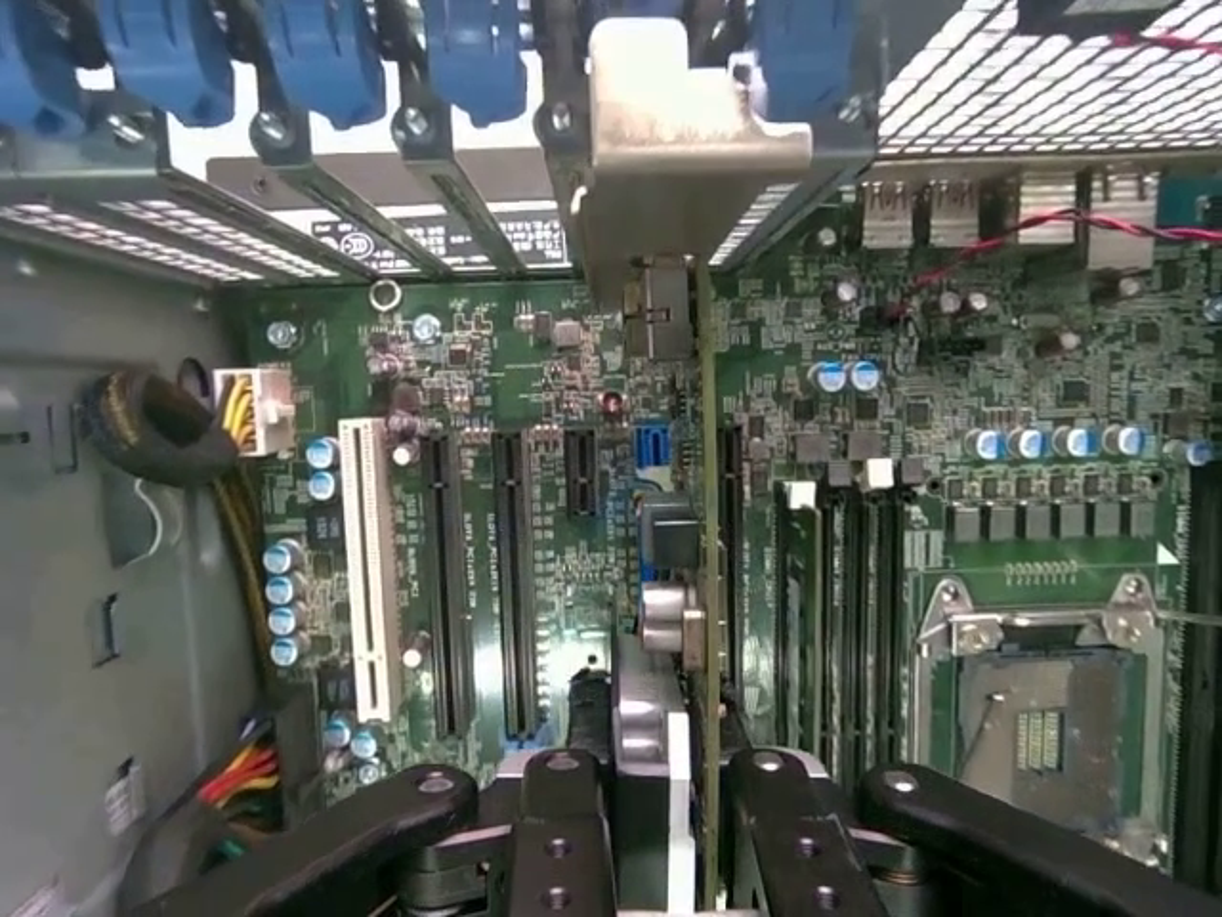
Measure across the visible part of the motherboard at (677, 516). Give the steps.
Actual span ≈ 27.5 cm
Endpoints: (261, 484), (1185, 556)
Span in the image = √((1185 - 261)² + (556 - 484)²) = 927 px
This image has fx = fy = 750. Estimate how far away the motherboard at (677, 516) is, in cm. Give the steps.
Distance = focal length × actual span / span in the image = 750 × 27.5 / 927 = 22.2 cm
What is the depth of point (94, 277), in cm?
16.1
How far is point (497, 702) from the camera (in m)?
0.224
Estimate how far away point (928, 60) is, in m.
0.123
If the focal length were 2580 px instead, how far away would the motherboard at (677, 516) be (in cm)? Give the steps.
Distance = focal length × actual span / span in the image = 2580 × 27.5 / 927 = 76.5 cm
